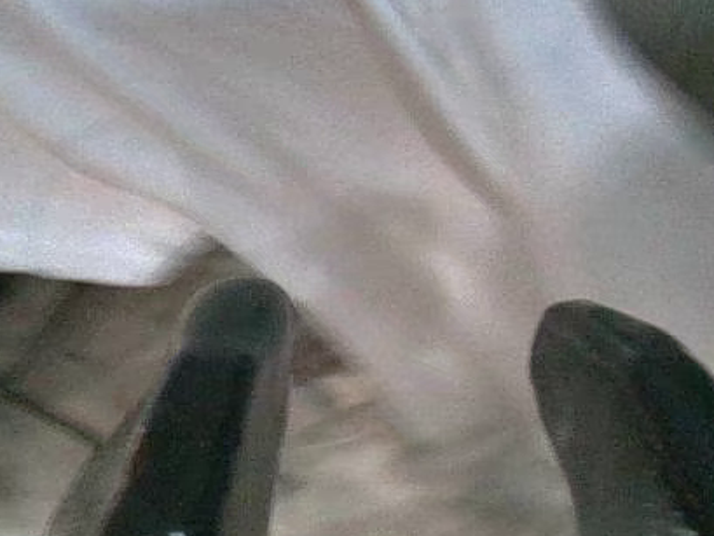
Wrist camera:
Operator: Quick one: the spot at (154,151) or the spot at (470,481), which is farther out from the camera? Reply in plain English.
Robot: Of the spot at (470,481) and the spot at (154,151), the camera is farther from the spot at (470,481).
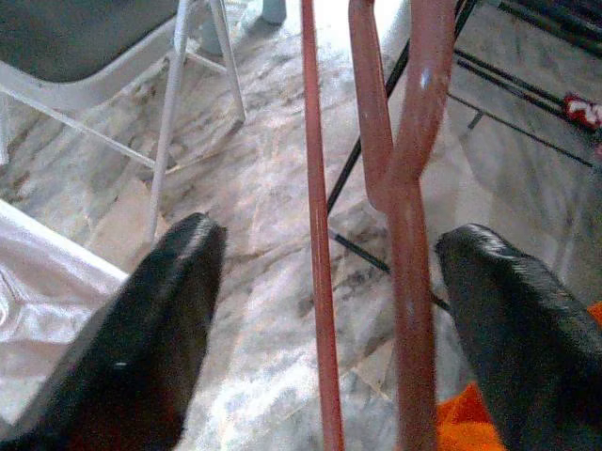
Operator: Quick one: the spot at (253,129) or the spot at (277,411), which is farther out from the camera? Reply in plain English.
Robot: Of the spot at (277,411) and the spot at (253,129), the camera is farther from the spot at (253,129).
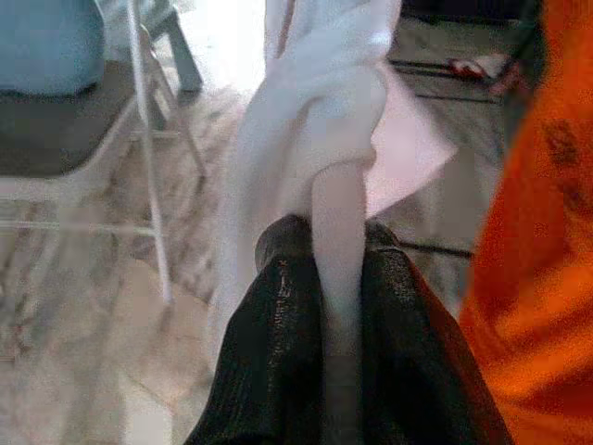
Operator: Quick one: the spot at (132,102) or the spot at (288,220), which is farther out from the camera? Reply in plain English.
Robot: Of the spot at (288,220) and the spot at (132,102), the camera is farther from the spot at (132,102).
